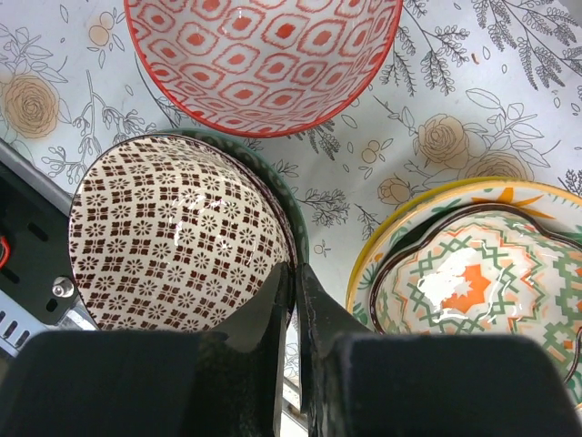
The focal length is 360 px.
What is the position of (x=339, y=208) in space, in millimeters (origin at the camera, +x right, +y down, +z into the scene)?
(28, -9, 217)

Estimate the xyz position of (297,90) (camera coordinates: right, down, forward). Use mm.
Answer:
(2, -70, 189)

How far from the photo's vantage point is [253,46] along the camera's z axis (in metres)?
0.19

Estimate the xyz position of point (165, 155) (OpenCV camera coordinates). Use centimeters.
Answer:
(-6.0, -3.1, 16.6)

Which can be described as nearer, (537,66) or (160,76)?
(160,76)

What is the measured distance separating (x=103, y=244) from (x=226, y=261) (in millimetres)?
64

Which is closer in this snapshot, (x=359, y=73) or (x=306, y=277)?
(x=306, y=277)

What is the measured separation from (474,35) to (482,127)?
0.05 meters

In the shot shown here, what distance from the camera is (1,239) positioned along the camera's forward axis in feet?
0.76

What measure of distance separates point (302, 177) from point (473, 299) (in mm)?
117

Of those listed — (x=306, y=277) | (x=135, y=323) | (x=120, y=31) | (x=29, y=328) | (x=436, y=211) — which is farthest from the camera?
(x=29, y=328)

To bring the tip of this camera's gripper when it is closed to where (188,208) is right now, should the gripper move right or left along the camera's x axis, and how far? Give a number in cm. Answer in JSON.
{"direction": "left", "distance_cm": 5.7}

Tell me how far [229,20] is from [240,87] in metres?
0.04

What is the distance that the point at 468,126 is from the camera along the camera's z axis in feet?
0.66

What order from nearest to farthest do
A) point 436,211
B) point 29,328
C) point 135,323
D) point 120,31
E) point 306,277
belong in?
point 306,277
point 436,211
point 135,323
point 120,31
point 29,328

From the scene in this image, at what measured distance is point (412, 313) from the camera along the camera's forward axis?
0.19m

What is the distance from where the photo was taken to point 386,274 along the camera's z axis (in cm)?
15.8

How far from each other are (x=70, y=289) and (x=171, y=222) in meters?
0.11

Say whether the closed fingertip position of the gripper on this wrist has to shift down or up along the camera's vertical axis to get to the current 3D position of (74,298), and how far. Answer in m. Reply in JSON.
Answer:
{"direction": "down", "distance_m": 0.033}

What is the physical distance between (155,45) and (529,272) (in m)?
0.21

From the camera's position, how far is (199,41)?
18.6 centimetres

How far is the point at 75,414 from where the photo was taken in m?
0.03

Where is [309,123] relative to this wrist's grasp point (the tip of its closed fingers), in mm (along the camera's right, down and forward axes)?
(7, -61, 4)

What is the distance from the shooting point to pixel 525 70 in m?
0.19

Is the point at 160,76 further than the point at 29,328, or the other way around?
the point at 29,328

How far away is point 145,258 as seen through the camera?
193mm

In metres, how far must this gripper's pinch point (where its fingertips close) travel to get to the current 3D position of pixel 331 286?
0.08
